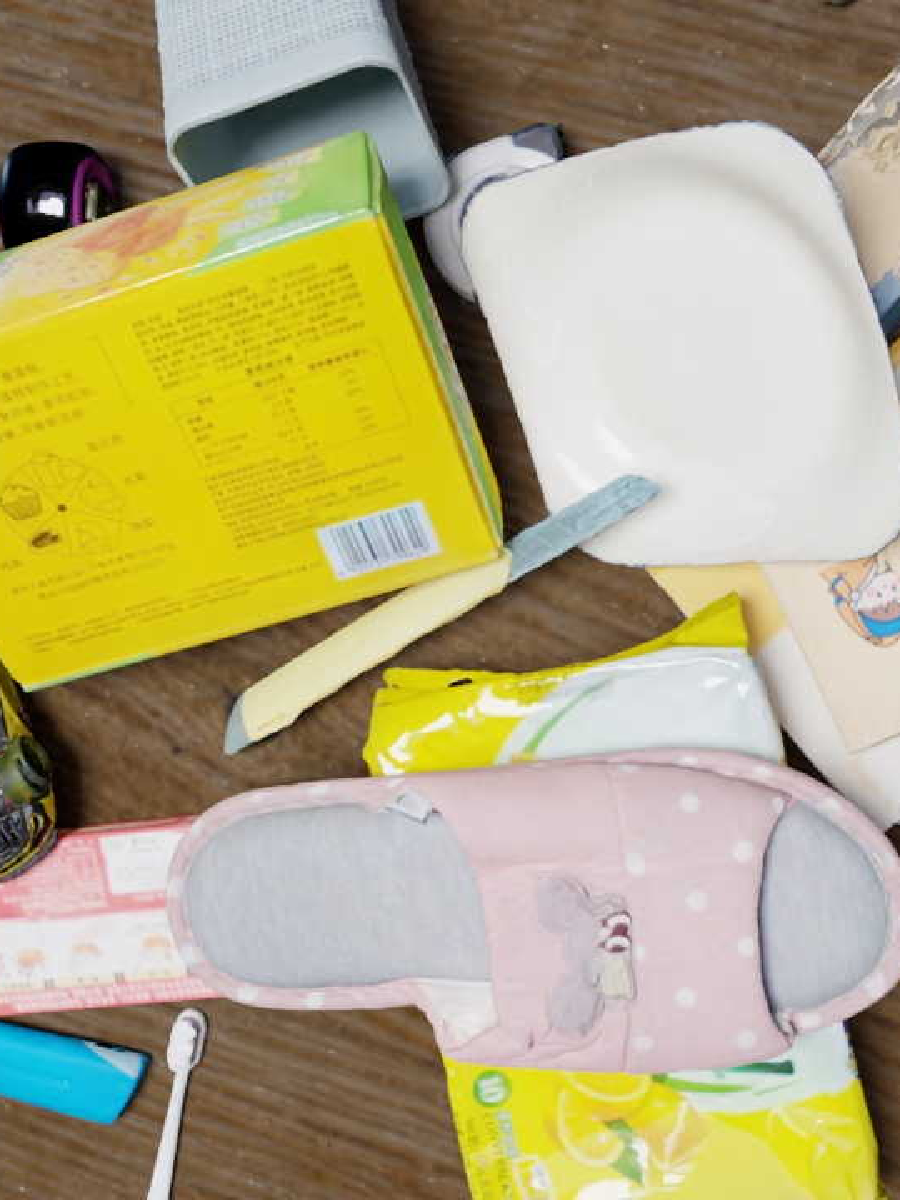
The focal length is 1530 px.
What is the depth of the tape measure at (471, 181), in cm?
61.7
